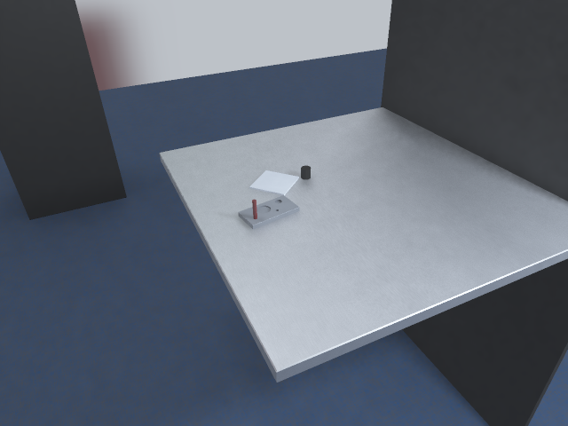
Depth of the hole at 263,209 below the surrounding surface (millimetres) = 4 mm
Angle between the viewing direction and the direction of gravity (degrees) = 56 deg
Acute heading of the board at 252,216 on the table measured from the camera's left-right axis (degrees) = 34 deg
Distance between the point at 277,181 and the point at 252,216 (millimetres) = 189 mm
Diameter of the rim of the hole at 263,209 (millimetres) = 35 mm
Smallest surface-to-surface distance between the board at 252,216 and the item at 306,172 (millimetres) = 113 mm
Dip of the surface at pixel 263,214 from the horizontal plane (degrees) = 6 deg
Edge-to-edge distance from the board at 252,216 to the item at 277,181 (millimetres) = 16 mm
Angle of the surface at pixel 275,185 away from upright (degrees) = 90 deg
